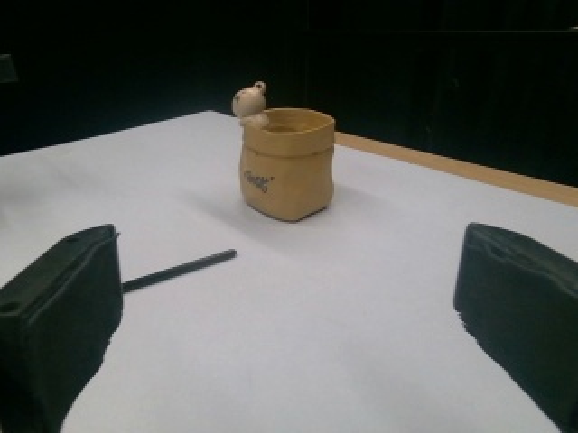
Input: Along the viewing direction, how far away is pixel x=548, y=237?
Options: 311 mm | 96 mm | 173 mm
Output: 311 mm
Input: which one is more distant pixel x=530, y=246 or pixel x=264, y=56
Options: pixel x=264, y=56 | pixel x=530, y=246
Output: pixel x=264, y=56
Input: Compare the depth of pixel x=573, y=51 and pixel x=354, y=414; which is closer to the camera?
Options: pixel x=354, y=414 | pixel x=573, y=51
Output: pixel x=354, y=414
